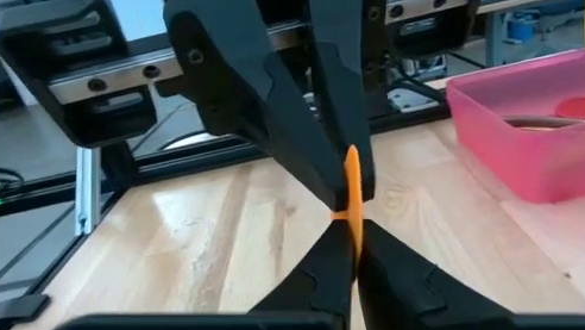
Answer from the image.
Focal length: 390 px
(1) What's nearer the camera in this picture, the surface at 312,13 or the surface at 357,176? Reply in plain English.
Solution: Closer: the surface at 357,176
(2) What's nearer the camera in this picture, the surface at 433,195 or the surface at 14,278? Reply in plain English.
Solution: Closer: the surface at 433,195
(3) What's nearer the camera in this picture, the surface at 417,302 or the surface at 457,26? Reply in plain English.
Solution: Closer: the surface at 417,302
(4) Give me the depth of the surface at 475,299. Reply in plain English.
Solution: Looks like 6.0cm.
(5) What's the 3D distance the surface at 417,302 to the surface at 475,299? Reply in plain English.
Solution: Close to 0.9cm.
